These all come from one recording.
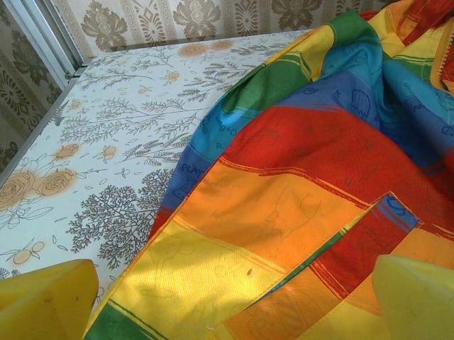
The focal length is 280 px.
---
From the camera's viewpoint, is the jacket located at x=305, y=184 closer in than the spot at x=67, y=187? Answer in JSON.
{"answer": true}
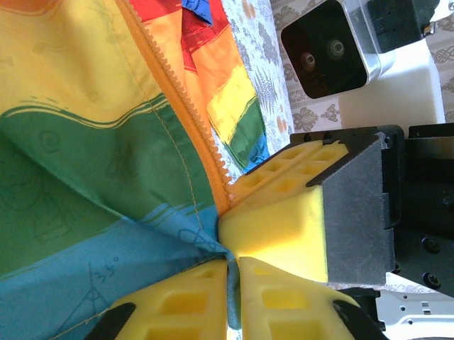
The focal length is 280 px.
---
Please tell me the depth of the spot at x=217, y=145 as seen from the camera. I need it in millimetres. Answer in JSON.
{"answer_mm": 340}
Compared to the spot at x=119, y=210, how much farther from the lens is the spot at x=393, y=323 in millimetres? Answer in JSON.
{"answer_mm": 311}
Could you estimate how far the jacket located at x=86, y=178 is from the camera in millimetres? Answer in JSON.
{"answer_mm": 90}
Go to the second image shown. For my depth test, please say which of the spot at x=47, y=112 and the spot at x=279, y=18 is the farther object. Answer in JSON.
{"answer": "spot at x=279, y=18"}
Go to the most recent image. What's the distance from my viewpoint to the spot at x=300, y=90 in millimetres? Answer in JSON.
{"answer_mm": 754}
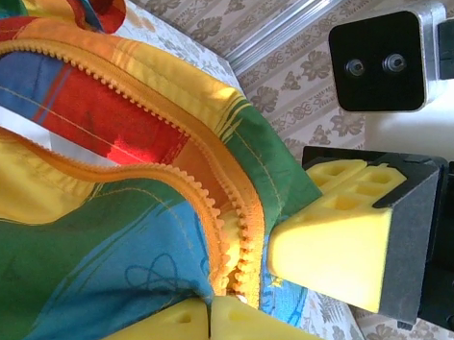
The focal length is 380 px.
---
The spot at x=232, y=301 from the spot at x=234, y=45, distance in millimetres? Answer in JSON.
{"answer_mm": 843}
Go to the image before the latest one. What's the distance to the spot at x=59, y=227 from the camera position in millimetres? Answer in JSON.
{"answer_mm": 84}
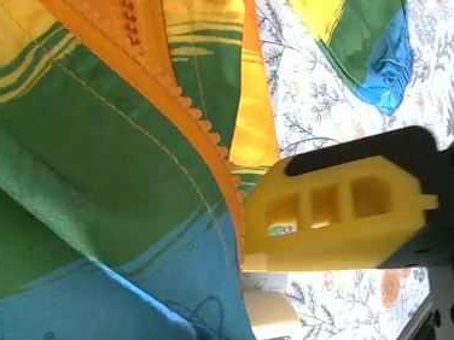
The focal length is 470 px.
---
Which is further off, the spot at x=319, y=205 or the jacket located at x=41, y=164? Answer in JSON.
{"answer": "spot at x=319, y=205"}
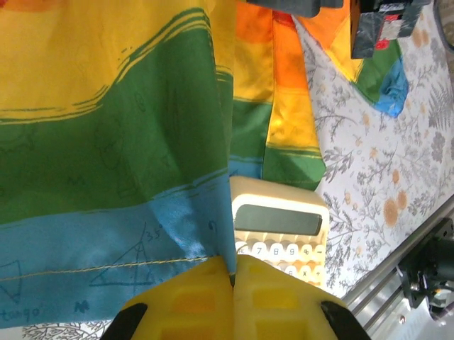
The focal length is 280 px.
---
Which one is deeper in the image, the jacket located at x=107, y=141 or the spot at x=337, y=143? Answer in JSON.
{"answer": "spot at x=337, y=143"}
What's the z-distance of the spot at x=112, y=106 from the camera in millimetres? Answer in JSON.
{"answer_mm": 162}
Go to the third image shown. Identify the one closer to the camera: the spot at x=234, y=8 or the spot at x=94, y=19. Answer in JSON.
{"answer": "spot at x=94, y=19"}
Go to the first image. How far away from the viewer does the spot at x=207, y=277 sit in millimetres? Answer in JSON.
{"answer_mm": 146}
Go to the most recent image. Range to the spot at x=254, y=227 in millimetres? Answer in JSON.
{"answer_mm": 225}
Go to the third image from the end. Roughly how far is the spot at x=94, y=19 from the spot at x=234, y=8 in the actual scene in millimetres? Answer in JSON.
{"answer_mm": 416}
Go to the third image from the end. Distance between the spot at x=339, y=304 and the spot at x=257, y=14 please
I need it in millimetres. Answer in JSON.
{"answer_mm": 594}
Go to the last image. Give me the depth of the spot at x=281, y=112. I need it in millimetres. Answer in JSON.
{"answer_mm": 255}
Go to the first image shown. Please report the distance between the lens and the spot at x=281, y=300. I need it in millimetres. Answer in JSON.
{"answer_mm": 142}
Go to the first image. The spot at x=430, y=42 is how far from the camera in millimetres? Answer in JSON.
{"answer_mm": 267}
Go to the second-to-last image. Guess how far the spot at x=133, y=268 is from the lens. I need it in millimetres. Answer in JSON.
{"answer_mm": 88}
